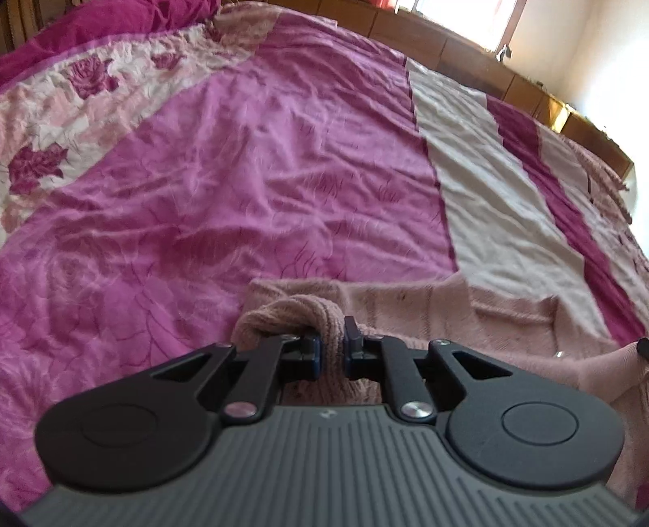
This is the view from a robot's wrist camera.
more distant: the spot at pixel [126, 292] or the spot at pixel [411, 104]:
the spot at pixel [411, 104]
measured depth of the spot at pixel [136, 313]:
16.4 centimeters
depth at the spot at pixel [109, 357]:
13.7 centimeters
